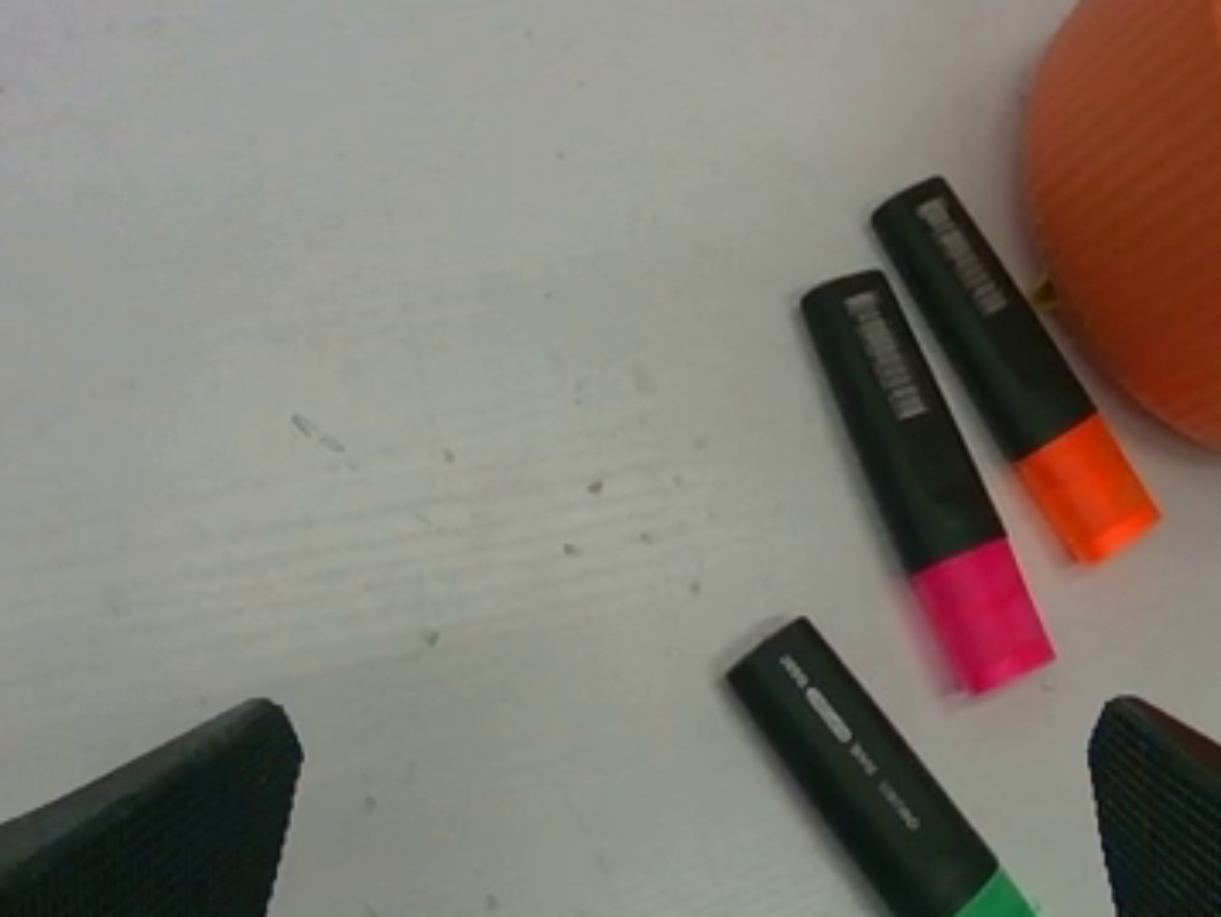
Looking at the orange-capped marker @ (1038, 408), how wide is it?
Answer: 0.025 metres.
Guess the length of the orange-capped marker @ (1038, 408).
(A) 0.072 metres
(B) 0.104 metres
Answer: B
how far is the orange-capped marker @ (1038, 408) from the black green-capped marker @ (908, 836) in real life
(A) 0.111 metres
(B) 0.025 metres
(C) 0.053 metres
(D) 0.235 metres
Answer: A
